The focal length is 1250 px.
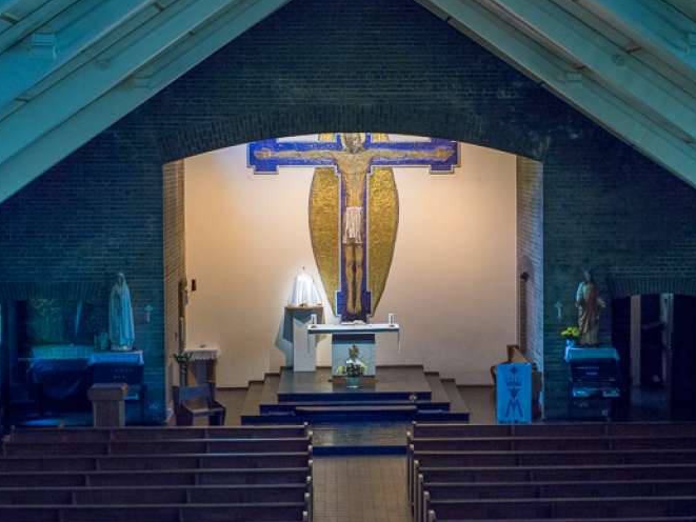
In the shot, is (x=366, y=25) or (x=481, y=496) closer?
(x=481, y=496)

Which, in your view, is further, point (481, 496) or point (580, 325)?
point (580, 325)

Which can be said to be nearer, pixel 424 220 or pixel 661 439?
pixel 661 439

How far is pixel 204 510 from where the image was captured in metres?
11.2

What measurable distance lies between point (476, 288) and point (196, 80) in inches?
248

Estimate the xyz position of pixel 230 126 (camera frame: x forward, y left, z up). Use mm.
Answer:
(17204, 1617, 1842)

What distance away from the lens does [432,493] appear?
11.9 m

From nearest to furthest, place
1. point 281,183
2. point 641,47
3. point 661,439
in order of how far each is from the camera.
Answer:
point 641,47, point 661,439, point 281,183

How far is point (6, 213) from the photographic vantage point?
1752 cm

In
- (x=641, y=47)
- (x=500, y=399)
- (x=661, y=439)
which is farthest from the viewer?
(x=500, y=399)

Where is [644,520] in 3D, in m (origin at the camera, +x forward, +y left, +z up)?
(10.64, -2.53, -2.21)

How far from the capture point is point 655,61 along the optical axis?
1168 cm

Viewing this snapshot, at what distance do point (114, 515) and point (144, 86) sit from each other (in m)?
6.09

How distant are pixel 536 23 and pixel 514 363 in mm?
6128

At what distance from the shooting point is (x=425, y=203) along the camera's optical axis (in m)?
20.7

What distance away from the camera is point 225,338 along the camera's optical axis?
20789mm

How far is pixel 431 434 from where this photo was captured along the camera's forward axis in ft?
47.9

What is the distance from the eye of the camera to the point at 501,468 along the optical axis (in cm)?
1248

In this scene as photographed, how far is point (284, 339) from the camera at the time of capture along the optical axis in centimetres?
2073

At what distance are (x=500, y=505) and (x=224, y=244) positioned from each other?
1032 centimetres

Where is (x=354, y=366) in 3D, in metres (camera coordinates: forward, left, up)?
(18.85, -0.10, -1.59)

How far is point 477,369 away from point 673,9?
11.7 metres

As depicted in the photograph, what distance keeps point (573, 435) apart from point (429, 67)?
5.66 m
